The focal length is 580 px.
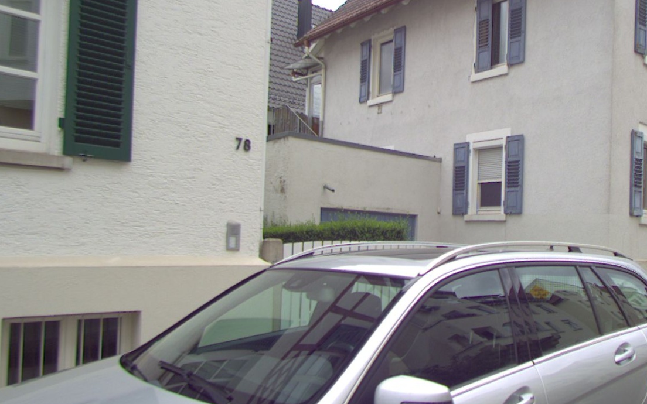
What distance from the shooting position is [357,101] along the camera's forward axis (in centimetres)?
1580

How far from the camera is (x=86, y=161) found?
195 inches

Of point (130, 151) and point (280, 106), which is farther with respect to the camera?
point (280, 106)

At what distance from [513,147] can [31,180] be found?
8.94 meters

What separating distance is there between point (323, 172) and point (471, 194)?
3390mm

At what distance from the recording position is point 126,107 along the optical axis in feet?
16.6

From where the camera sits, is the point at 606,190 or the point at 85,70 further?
the point at 606,190

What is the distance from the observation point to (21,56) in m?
5.07

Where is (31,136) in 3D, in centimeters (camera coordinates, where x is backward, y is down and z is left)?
(-490, -49, 226)

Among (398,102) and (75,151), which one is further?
(398,102)

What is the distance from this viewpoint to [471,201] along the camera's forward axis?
12250mm

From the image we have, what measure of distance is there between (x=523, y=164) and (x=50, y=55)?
8636mm

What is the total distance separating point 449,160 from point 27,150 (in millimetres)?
9617

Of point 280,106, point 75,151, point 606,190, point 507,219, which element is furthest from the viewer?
point 280,106

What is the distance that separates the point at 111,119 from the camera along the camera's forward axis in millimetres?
4987

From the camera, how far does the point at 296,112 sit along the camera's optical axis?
1823 cm

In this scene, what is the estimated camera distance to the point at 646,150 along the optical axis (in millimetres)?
10223

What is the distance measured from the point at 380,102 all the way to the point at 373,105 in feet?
0.95

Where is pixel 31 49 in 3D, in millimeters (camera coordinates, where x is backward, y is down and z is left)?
(-5103, -1189, 2339)

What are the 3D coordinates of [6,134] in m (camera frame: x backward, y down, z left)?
(-4.81, -0.49, 2.40)

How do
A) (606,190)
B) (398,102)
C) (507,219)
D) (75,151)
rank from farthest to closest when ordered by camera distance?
(398,102)
(507,219)
(606,190)
(75,151)

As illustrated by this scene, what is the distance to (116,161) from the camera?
508 cm

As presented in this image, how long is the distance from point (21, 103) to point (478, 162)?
365 inches
